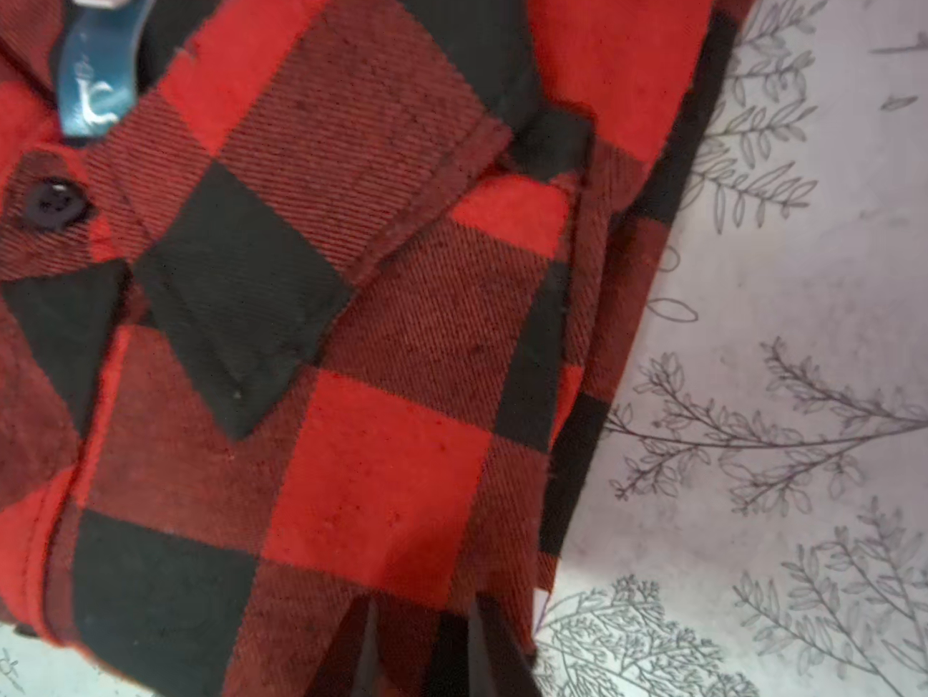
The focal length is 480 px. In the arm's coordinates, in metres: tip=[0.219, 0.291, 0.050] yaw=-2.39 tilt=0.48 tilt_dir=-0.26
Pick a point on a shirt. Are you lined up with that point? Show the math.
Shirt: at (232, 399)
Where the gripper would land: (417, 626)
Error right in the picture ≈ -0.036 m
Error up in the picture ≈ 0.042 m
Picture right, in the arm's axes = (cos(yaw), sin(yaw)) = (cos(-2.39), sin(-2.39)) = (-0.731, -0.683)
Picture up, in the arm's axes = (-sin(yaw), cos(yaw)) = (0.683, -0.731)
Move = error right × picture right + error up × picture up = -0.036 × (-0.731, -0.683) + 0.042 × (0.683, -0.731) = (0.055, -0.006) m
Goal = tip + move = (0.219, 0.291) + (0.055, -0.006) = (0.274, 0.285) m
Length of the move = √(0.055² + (-0.006)²) = 0.055 m
Lined up (within 0.02 m)? 0.055 ≥ 0.02, so no
